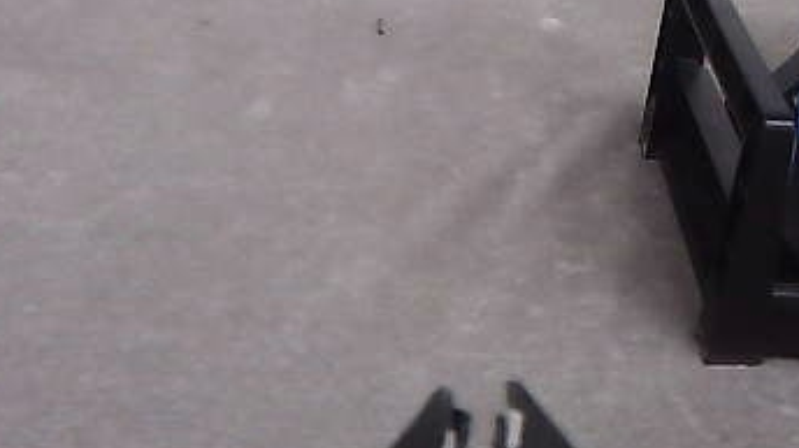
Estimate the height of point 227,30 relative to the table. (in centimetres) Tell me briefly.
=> It's 0cm up.
